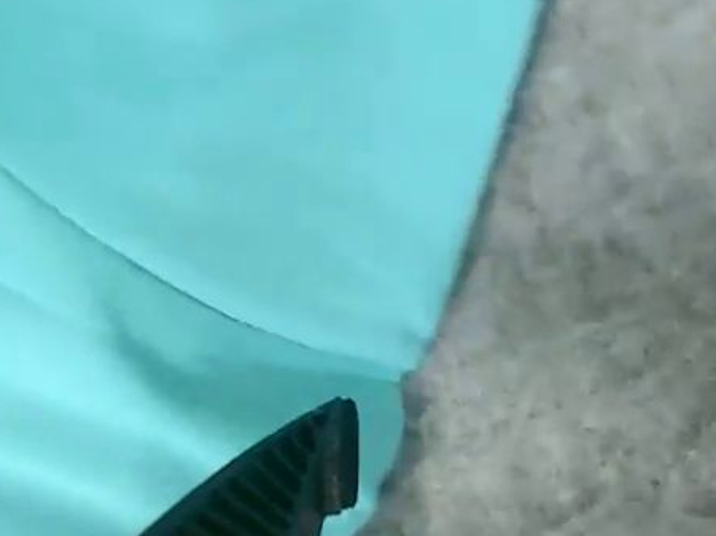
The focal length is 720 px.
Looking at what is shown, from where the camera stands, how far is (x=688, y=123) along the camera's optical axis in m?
0.142

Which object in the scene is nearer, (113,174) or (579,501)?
(113,174)

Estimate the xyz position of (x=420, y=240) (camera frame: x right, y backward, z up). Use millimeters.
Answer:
(13, -147, 6)

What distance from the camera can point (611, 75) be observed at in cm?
14.0

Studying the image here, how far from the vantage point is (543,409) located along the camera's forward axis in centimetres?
16.9

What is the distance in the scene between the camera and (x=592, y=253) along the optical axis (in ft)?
0.504

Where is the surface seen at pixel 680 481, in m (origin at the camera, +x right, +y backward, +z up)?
(0.082, -0.174, -0.054)

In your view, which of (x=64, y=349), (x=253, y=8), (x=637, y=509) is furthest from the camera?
(x=637, y=509)

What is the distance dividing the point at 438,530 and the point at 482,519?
0.012 metres

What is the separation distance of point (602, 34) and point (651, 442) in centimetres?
9.7

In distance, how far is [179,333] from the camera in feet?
0.511

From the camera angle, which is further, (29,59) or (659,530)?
(659,530)

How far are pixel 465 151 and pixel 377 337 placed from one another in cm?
4.3

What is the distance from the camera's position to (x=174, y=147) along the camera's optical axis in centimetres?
14.4

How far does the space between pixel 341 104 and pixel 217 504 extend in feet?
0.256

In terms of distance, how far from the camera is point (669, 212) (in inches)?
5.86

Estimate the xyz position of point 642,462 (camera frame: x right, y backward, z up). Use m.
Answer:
(0.071, -0.173, -0.049)

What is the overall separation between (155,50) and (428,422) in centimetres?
10.1

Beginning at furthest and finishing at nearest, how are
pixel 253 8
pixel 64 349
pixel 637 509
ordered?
pixel 637 509
pixel 64 349
pixel 253 8

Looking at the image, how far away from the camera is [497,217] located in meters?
0.152

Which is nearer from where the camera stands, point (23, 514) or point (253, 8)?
point (253, 8)

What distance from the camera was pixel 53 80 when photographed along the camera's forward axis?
0.141 meters
